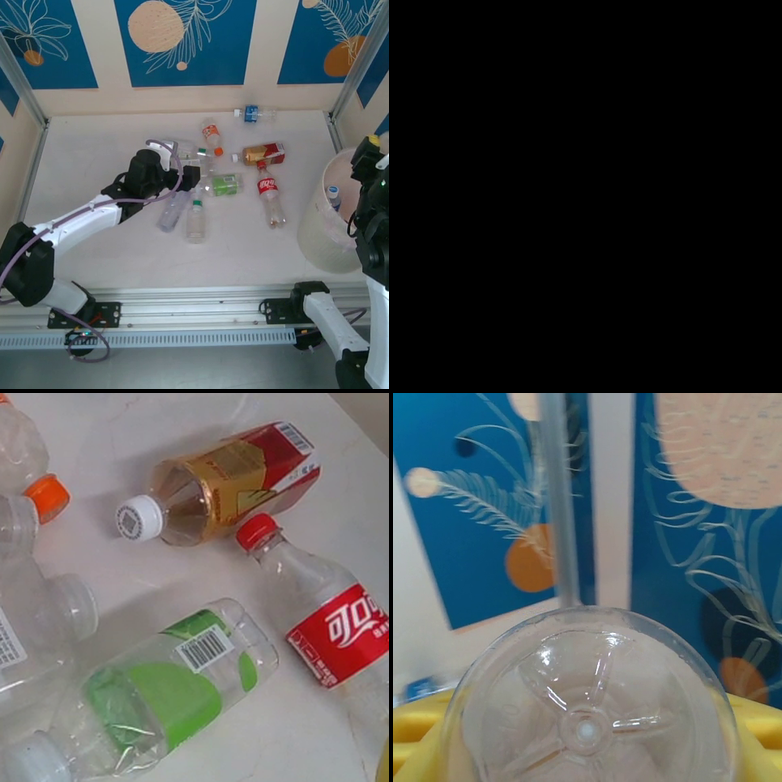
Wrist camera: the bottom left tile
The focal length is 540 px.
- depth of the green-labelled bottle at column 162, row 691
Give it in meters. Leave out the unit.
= 0.270
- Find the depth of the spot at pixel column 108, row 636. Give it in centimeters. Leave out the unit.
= 34.0
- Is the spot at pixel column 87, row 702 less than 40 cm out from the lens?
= yes
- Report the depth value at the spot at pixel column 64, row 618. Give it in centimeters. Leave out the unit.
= 27.5
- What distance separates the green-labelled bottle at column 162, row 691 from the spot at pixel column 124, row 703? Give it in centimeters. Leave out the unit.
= 2.1
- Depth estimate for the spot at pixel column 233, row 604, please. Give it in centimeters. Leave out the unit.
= 32.9
